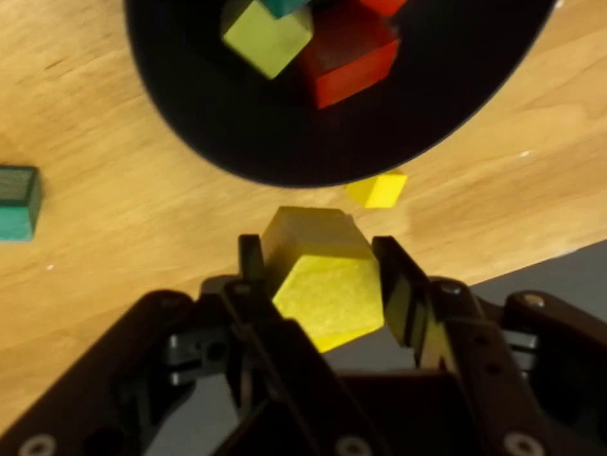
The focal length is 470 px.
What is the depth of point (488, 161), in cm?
33.6
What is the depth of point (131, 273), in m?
0.360
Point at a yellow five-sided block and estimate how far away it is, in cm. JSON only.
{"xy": [321, 264], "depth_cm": 14.0}
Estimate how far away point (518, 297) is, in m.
0.121
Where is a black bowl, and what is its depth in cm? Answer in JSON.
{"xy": [246, 119], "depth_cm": 24.5}
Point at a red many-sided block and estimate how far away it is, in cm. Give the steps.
Location: (347, 58)
Edges: (303, 70), (389, 27)
Size in pixels = sqrt((389 - 303)**2 + (70 - 27)**2) = 96 px
Physical size ~ 4.4 cm
Distance from the camera = focal length * physical size / size in pixels = 470 * 4.4 / 96 = 21.5 cm
